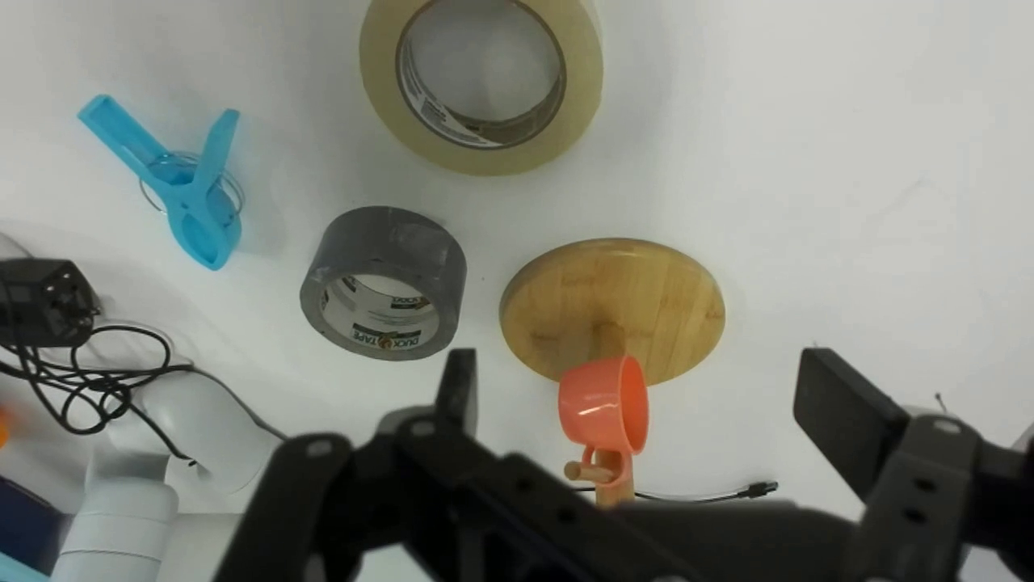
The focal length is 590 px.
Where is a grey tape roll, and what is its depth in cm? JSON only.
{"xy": [353, 305], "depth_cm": 41.8}
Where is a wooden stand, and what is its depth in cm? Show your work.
Location: (611, 297)
Endpoints: (501, 306), (724, 314)
Apparent size = √((724 − 501)² + (314 − 306)²) = 223 px
True size ≈ 15.2 cm
Depth = focal length × true size / apparent size = 590 × 15.2 / 223 = 40.2 cm
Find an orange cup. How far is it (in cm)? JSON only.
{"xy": [604, 406], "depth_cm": 32.5}
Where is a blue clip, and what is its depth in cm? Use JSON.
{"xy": [188, 188], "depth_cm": 34.8}
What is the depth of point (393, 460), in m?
0.11
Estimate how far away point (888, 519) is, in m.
0.08
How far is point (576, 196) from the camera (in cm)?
36.3
